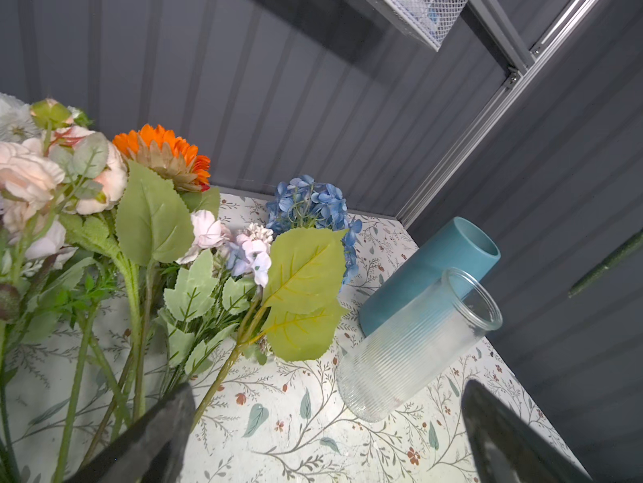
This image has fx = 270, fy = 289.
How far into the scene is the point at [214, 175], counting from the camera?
~20.6 inches

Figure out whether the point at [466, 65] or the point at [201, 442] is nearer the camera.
The point at [201, 442]

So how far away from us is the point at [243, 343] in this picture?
~10.9 inches

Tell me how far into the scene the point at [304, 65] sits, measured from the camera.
~17.5 inches

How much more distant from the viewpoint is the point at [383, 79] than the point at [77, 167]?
~11.2 inches

